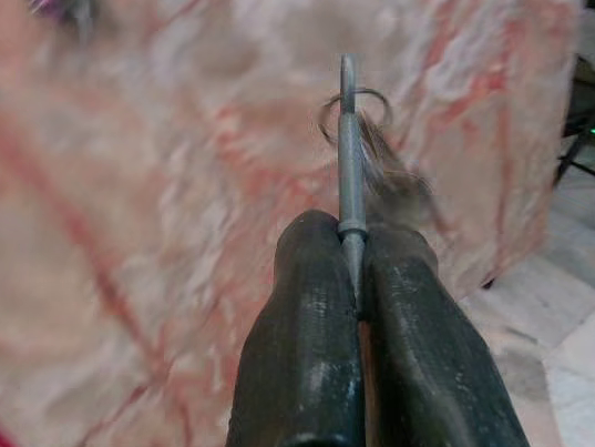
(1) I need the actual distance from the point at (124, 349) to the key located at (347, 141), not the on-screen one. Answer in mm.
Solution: 446 mm
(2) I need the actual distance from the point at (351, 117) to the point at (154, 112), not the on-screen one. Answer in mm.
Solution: 316 mm
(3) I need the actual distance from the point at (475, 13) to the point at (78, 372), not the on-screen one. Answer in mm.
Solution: 612 mm
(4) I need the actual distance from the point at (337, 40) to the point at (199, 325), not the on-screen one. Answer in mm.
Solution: 349 mm
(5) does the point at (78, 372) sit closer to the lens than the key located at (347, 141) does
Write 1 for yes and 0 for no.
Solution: 0
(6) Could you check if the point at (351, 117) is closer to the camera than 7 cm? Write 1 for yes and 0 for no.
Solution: 0
